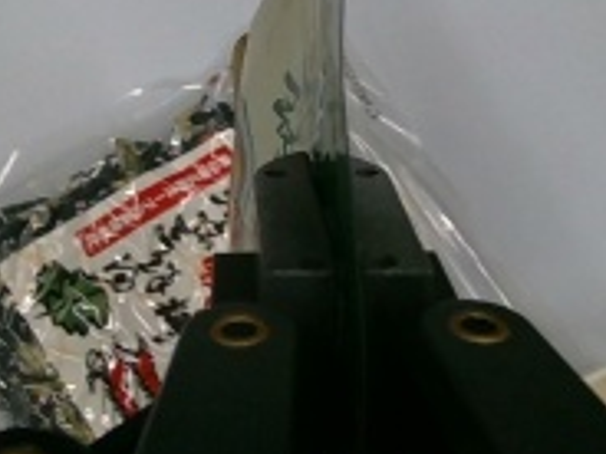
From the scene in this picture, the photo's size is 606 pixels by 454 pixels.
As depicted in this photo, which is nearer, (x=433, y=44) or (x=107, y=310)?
(x=107, y=310)

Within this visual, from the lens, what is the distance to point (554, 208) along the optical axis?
0.35 m

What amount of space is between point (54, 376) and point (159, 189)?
89 millimetres

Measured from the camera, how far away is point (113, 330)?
0.983ft

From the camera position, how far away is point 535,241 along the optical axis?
0.34 metres

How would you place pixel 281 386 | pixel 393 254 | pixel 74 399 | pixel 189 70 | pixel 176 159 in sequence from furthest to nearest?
pixel 189 70 → pixel 176 159 → pixel 74 399 → pixel 393 254 → pixel 281 386

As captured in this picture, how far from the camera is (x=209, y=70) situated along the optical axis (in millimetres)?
344

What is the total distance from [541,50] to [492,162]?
0.07 metres

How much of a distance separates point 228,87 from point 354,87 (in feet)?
0.20

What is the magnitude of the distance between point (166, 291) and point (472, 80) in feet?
0.60

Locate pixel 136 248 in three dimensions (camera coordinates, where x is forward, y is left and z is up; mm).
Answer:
(307, 72, -9)

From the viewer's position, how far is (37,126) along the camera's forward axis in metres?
0.33

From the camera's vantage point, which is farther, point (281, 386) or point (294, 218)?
point (294, 218)

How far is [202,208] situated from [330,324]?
238 millimetres

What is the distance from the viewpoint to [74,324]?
29.8 centimetres

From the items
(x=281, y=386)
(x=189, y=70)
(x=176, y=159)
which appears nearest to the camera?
(x=281, y=386)

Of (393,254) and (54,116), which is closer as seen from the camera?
(393,254)

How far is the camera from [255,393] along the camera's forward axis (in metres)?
0.06

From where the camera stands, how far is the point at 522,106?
0.36 metres

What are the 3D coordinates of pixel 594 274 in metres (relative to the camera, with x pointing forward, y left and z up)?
(0.345, -0.135, -0.021)

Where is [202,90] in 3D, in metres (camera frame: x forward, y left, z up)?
(0.329, 0.047, 0.064)

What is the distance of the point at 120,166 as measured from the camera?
0.32m

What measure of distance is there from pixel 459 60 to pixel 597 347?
0.15m
